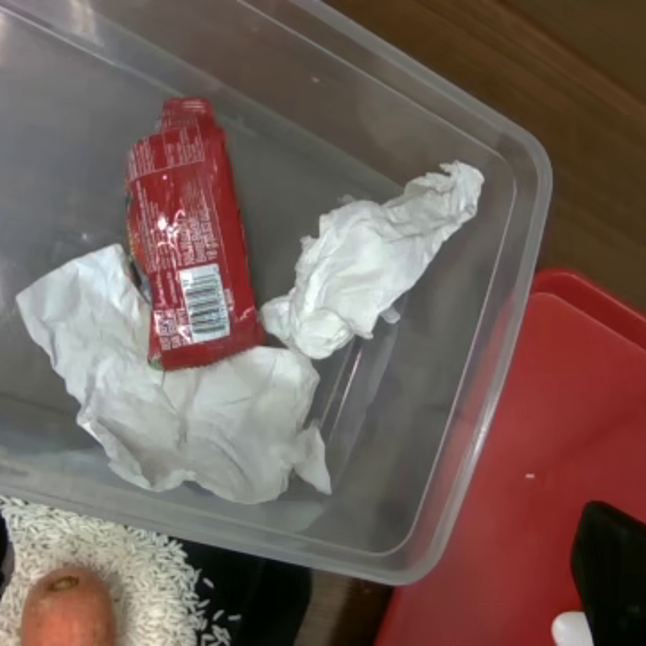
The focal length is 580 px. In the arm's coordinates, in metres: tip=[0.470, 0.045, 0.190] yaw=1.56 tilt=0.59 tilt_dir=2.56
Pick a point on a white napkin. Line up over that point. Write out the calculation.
White napkin: pixel (200, 424)
Going straight down, the gripper lands at: (161, 416)
Gap right in the picture: about 0.018 m
Gap up in the picture: about -0.006 m
Picture right, in the arm's axes = (cos(yaw), sin(yaw)) = (cos(1.56), sin(1.56)) = (0.011, 1.000)
Picture up, in the arm's axes = (-sin(yaw), cos(yaw)) = (-1.000, 0.011)
Move = gap right * picture right + gap up * picture up = 0.018 * (0.011, 1.000) + (-0.006) * (-1.000, 0.011) = (0.006, 0.018) m
New position = tip + move = (0.470, 0.045) + (0.006, 0.018) = (0.476, 0.063) m
Distance to move = sqrt(0.006^2 + 0.018^2) = 0.019 m
Lined up before the move (within 0.02 m)? 0.019 < 0.02, so yes
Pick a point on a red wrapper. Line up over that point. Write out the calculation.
Red wrapper: pixel (183, 225)
Going straight down, the gripper lands at: (161, 416)
Gap right in the picture: about 0.007 m
Gap up in the picture: about 0.081 m
Picture right, in the arm's axes = (cos(yaw), sin(yaw)) = (cos(1.56), sin(1.56)) = (0.011, 1.000)
Picture up, in the arm's axes = (-sin(yaw), cos(yaw)) = (-1.000, 0.011)
Move = gap right * picture right + gap up * picture up = 0.007 * (0.011, 1.000) + 0.081 * (-1.000, 0.011) = (-0.081, 0.008) m
New position = tip + move = (0.470, 0.045) + (-0.081, 0.008) = (0.389, 0.053) m
Distance to move = sqrt((-0.081)^2 + 0.008^2) = 0.081 m
Lined up before the move (within 0.02 m)? 0.081 >= 0.02, so no
